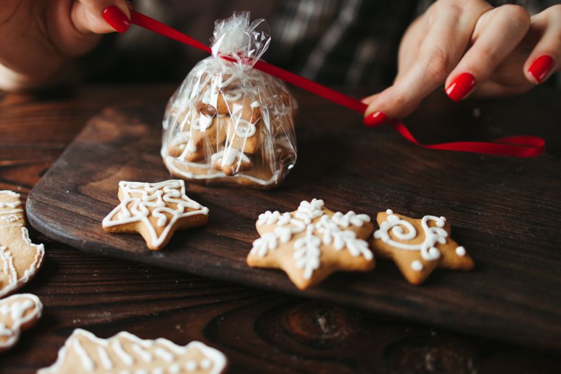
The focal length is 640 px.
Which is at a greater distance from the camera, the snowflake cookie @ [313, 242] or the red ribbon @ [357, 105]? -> The red ribbon
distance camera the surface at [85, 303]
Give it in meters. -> Approximately 0.341 meters
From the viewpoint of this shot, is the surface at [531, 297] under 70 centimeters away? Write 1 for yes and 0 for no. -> 1
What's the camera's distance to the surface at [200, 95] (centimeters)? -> Approximately 40.2 centimeters
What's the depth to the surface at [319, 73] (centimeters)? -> Approximately 61.7 centimeters
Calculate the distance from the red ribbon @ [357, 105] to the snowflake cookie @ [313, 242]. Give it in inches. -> Approximately 5.5 inches
